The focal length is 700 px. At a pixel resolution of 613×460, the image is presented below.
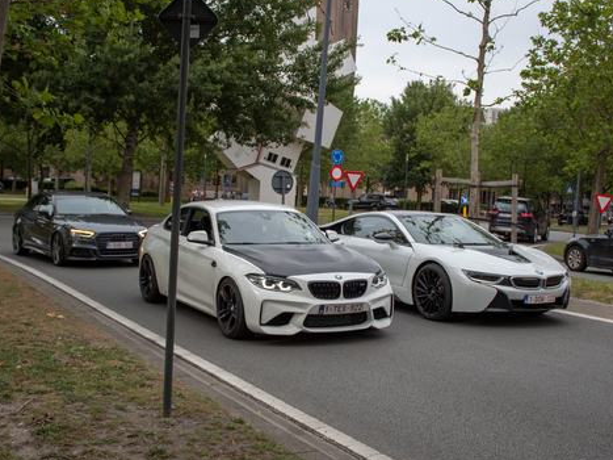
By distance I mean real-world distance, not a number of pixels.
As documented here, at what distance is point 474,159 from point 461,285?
32.1 feet

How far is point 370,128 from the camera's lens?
68.4 meters

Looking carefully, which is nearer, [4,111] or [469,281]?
[469,281]

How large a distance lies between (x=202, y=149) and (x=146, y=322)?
33521 millimetres

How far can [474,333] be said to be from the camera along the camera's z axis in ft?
27.6

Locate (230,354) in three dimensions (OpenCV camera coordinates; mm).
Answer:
(-759, 1237, 6902)

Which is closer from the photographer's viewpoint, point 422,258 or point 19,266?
point 422,258

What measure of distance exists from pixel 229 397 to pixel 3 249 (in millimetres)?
13744

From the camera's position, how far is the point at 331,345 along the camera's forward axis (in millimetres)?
7481

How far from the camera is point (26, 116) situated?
28.3m

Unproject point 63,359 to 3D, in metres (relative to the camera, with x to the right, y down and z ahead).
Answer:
(-2.05, 1.09, 5.84)

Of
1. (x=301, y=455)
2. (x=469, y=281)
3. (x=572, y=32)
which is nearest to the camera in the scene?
(x=301, y=455)

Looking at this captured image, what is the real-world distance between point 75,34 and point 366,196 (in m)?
57.8

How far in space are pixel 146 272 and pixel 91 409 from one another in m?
5.54

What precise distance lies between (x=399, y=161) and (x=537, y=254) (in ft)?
211

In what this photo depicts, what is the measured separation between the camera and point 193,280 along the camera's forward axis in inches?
336

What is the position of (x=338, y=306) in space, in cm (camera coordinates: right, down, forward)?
(34, 82, 742)

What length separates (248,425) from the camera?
175 inches

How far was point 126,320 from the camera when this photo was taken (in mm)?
8399

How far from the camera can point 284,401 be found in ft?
17.5

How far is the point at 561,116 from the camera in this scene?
89.0 feet

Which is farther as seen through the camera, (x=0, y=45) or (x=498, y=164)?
(x=498, y=164)

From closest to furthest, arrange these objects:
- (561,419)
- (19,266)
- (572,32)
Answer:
(561,419), (19,266), (572,32)
